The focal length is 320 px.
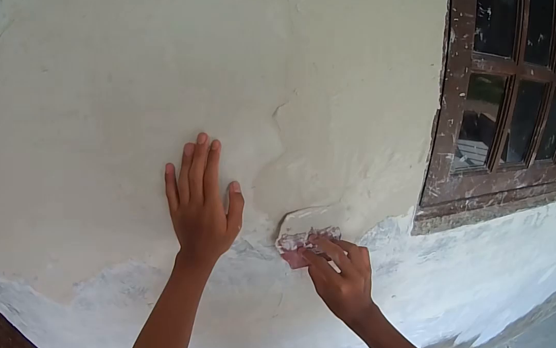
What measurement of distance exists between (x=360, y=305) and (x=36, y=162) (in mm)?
492

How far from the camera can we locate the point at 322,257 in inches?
17.50

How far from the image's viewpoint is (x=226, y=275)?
513 millimetres

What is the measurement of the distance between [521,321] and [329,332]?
1308 mm

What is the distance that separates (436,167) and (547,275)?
0.988 metres

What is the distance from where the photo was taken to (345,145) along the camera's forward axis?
41.5cm

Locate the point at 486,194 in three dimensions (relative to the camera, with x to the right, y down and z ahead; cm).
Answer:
(45.1, 2.7, 57.4)

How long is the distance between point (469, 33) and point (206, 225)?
0.473 meters

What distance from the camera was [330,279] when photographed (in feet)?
1.400

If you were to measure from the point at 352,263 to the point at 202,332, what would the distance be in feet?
1.254

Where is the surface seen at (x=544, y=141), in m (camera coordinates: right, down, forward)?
(0.630, -0.109, 0.549)

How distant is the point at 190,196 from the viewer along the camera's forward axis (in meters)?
0.380

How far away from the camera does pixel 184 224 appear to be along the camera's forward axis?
1.312ft

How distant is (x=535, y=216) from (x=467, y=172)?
31.8 cm

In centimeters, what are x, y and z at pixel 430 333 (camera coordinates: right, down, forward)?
(52.1, 50.5, 86.4)

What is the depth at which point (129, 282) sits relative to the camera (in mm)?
483

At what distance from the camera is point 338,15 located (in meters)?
0.318

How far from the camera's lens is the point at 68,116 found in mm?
311
